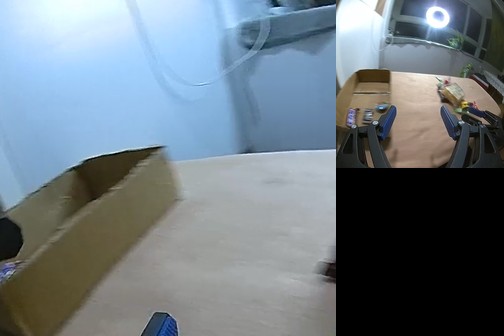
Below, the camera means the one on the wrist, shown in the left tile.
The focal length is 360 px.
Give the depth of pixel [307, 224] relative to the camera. Around 28.1cm
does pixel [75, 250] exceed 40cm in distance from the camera No
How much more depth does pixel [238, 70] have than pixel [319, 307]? Around 67.0cm
